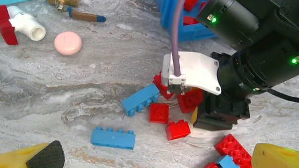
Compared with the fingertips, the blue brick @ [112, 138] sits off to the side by 6.2cm to the left.
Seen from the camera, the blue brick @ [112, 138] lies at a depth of 28.3cm.
